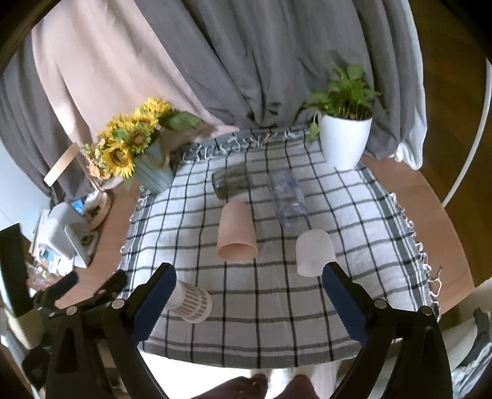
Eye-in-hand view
The longest side of the pink cup at (236,240) is approximately 12.2 centimeters.
For the pink cup at (236,240), the width is 6.6 centimeters.
Measured point to point, the white cup at (315,251) and the plaid cloth at (272,317) are 13.3 centimeters apart.
Judging by eye, the pink cup at (236,240) is 31.3 centimeters from the camera.
